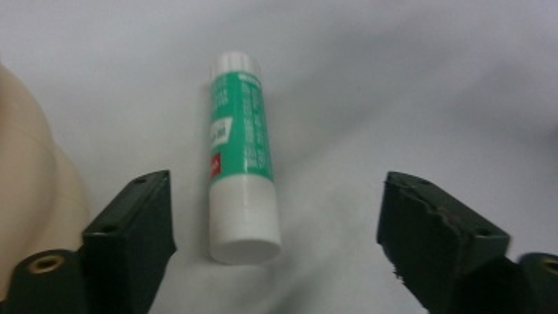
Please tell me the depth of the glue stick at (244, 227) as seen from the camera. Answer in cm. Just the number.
11.5
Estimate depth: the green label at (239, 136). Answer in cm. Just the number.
13.4
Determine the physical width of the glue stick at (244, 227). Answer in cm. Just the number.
2.3
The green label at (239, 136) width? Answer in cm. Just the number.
2.2
